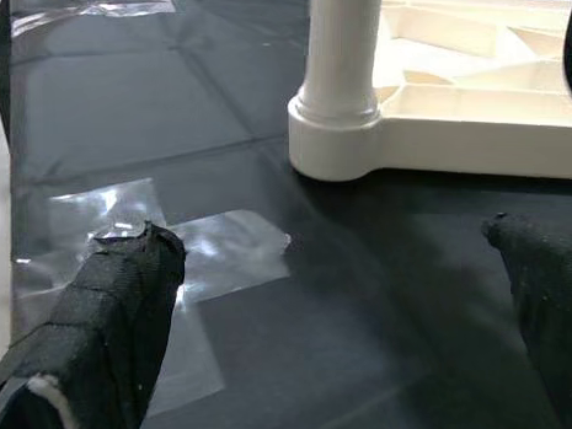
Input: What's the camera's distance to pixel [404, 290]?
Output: 9.1 in.
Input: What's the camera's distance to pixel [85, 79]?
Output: 16.0 in.
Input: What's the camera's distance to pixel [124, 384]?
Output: 3.0 in.
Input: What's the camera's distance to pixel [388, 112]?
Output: 12.2 in.
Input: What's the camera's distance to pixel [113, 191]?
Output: 11.4 in.
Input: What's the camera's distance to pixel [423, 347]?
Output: 8.1 in.
